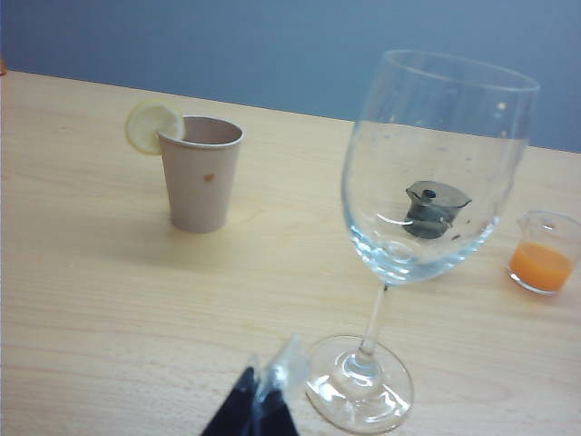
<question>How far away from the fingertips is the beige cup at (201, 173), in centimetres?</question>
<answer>27.8 centimetres</answer>
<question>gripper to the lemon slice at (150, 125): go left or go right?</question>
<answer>Left</answer>
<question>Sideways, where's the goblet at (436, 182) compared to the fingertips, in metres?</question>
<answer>Right by 0.065 metres</answer>
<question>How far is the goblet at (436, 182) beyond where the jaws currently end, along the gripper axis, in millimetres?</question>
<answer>90 millimetres</answer>
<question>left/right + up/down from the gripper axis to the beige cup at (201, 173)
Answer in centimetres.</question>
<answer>Left by 7.6 centimetres; down by 5.8 centimetres</answer>
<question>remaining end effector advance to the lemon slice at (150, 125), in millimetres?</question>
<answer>268 millimetres</answer>
